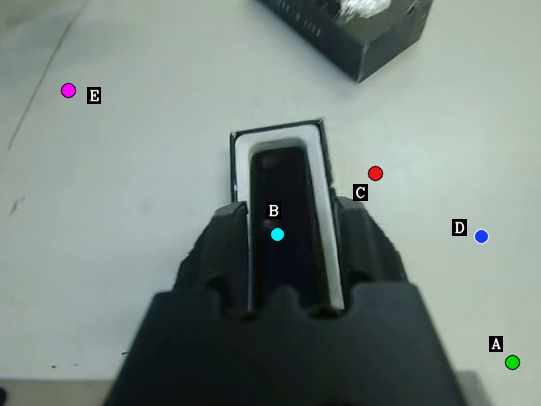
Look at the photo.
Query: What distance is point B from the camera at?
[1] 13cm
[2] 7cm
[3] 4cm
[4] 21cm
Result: 1
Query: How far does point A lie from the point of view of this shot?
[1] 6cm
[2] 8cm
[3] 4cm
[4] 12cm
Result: 4
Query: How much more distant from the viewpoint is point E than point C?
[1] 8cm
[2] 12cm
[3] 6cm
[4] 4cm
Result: 3
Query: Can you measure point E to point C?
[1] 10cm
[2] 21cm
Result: 2
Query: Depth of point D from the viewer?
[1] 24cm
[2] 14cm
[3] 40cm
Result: 2
